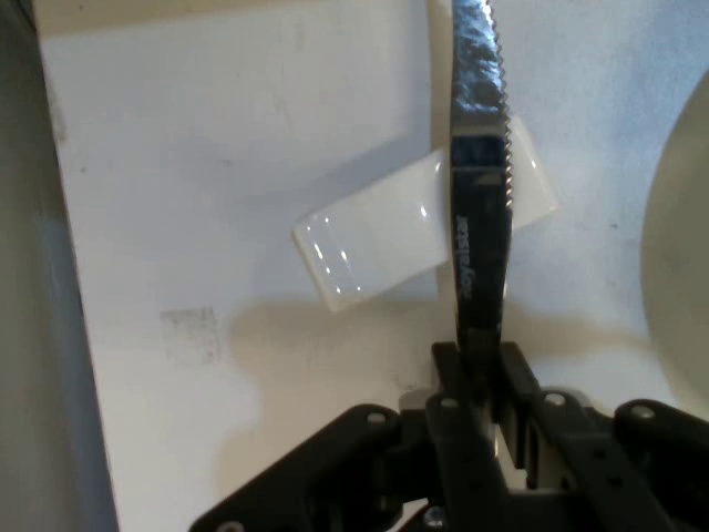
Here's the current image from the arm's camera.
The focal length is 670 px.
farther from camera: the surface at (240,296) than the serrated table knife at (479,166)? yes
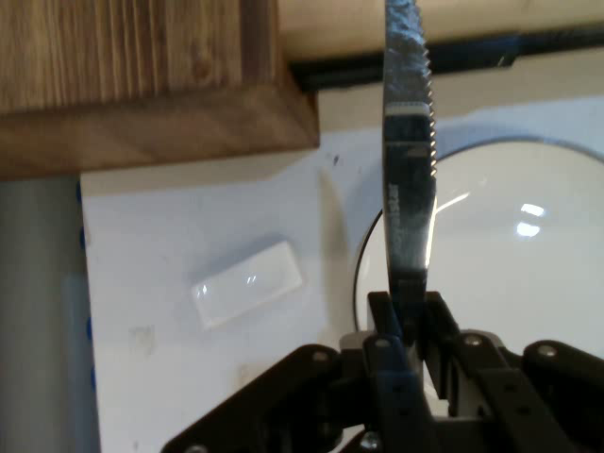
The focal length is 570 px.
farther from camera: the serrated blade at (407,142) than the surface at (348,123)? no
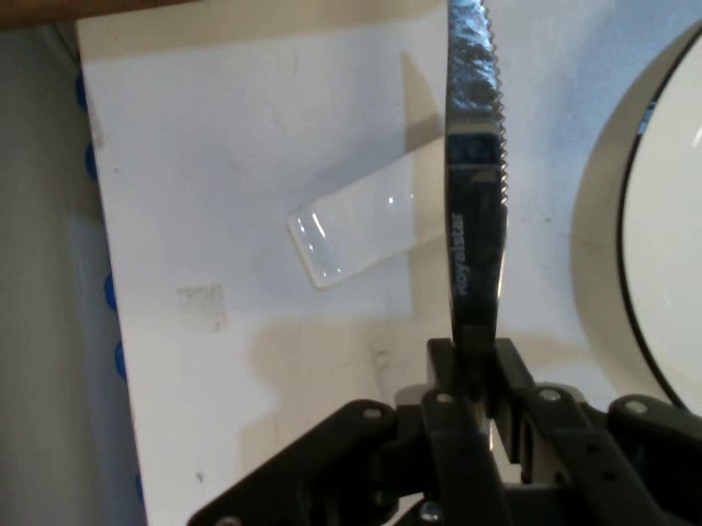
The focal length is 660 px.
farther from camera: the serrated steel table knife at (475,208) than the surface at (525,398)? yes
